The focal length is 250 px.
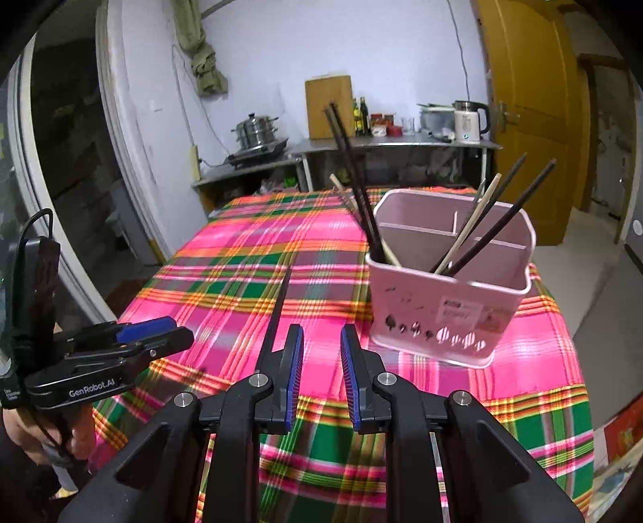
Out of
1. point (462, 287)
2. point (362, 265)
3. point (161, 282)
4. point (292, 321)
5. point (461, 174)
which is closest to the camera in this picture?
point (462, 287)

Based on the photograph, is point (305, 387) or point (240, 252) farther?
point (240, 252)

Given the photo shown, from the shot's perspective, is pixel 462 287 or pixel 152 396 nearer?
pixel 462 287

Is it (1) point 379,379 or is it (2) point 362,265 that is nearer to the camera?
(1) point 379,379

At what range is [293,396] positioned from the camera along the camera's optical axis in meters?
0.08

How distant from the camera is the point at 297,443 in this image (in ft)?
0.61

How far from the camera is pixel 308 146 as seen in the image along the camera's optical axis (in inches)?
51.42

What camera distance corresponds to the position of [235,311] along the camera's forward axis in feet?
1.13

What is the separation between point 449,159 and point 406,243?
149.3 cm

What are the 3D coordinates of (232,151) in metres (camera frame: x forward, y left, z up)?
(1.656, 0.665, 0.909)

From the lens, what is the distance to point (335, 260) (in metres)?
0.39

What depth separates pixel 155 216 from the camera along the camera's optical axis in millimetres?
1171

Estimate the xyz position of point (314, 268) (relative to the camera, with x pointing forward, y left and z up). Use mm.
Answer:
(388, 8, 2)

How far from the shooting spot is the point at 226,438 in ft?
0.17

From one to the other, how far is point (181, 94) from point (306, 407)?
1743mm

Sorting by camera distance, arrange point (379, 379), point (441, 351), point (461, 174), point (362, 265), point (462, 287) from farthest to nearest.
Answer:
1. point (461, 174)
2. point (362, 265)
3. point (441, 351)
4. point (462, 287)
5. point (379, 379)

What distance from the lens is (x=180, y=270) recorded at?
1.533ft

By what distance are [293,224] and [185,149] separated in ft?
4.01

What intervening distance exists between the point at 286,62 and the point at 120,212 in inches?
68.69

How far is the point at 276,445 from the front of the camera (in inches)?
7.27

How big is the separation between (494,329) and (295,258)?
1.048 feet

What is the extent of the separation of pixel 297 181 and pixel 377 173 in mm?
540

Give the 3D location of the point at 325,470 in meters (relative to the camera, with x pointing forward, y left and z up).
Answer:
(0.161, -0.006, -0.171)
